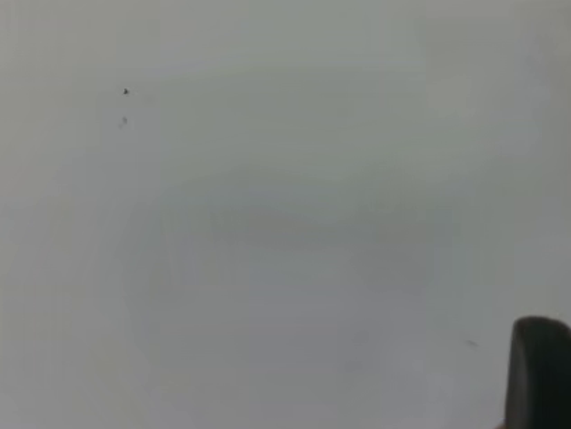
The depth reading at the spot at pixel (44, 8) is 57.8 cm.
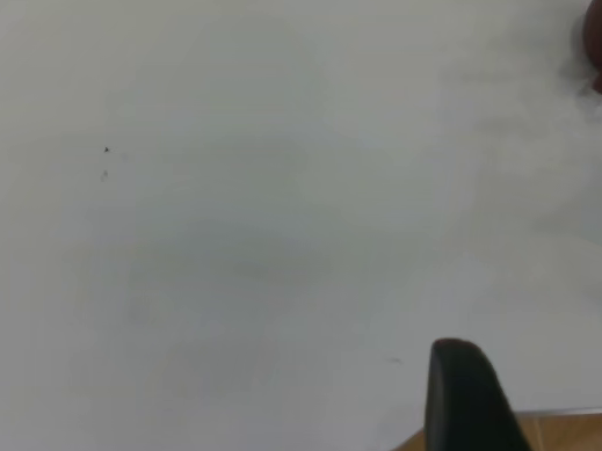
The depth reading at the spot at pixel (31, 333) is 48.2 cm.
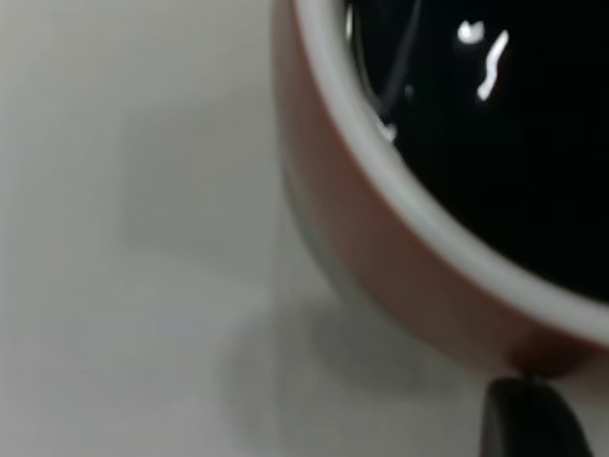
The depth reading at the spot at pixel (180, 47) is 19.8 cm.
